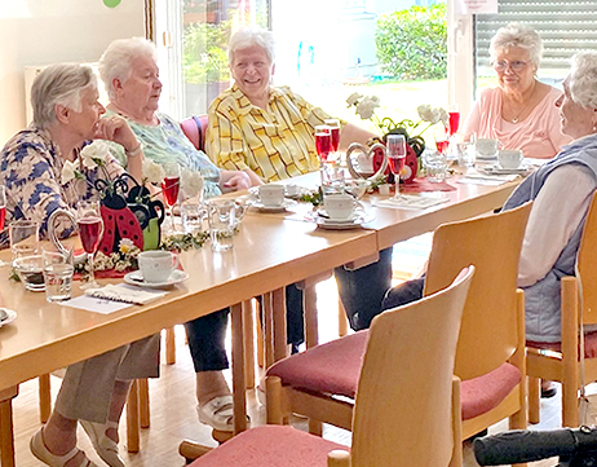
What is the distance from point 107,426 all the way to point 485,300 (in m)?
1.28

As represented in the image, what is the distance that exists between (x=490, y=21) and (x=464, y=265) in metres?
3.03

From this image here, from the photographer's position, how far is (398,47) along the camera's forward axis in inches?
216

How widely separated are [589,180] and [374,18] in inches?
116

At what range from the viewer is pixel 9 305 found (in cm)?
214

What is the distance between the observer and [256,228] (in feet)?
9.36

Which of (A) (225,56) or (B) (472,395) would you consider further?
(A) (225,56)

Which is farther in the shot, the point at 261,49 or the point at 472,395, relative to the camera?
the point at 261,49

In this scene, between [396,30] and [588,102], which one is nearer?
[588,102]

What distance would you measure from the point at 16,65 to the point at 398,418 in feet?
12.6

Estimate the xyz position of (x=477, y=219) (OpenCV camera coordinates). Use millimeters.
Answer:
(375, -30, 2263)

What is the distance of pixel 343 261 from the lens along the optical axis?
2.63m

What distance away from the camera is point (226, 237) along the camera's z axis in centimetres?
271

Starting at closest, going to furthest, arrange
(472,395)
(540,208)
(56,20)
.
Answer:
1. (472,395)
2. (540,208)
3. (56,20)

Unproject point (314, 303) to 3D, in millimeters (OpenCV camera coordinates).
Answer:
(52, 224, 3466)

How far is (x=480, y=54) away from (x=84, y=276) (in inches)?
127

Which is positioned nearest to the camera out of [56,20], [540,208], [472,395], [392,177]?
[472,395]

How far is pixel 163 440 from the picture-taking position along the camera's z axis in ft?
11.1

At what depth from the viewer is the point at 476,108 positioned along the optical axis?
14.8 ft

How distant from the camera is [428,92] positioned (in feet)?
17.7

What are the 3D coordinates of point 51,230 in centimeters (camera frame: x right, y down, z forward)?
(-54, -1, 235)

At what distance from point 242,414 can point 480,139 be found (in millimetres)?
1539

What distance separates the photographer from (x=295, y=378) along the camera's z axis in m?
2.47
